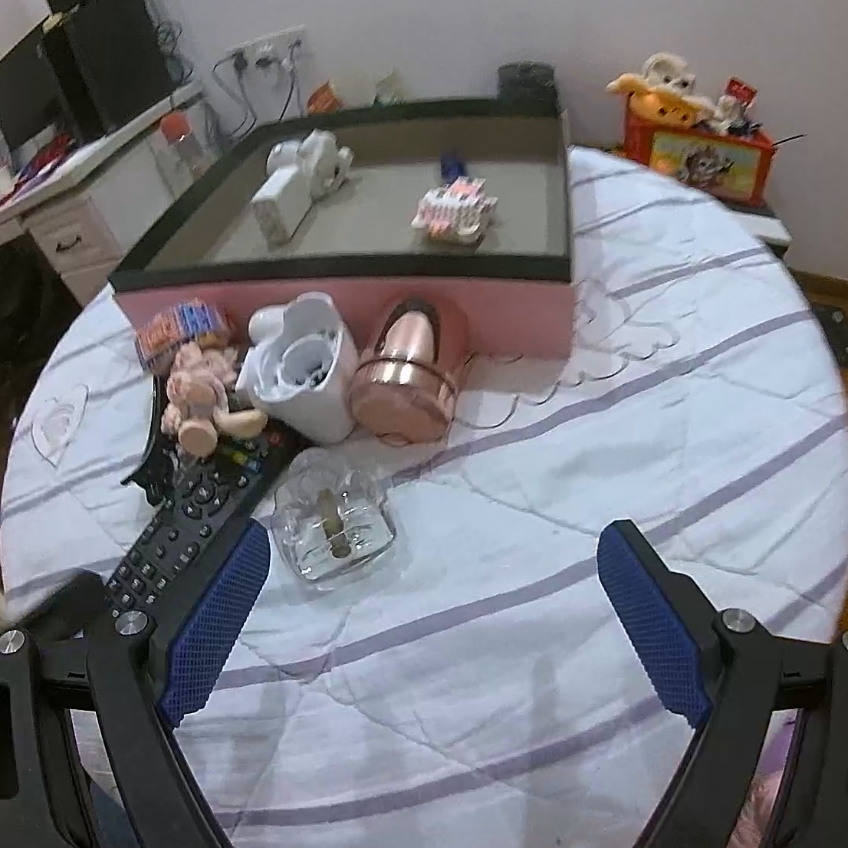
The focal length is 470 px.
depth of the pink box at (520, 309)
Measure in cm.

~20.8 cm

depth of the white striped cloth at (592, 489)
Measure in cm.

~18.2 cm

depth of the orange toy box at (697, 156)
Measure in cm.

~77.8 cm

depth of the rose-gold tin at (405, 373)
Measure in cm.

~18.9 cm

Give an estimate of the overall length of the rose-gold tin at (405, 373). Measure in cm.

~6.4 cm

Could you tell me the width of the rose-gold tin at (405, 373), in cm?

~4.2 cm

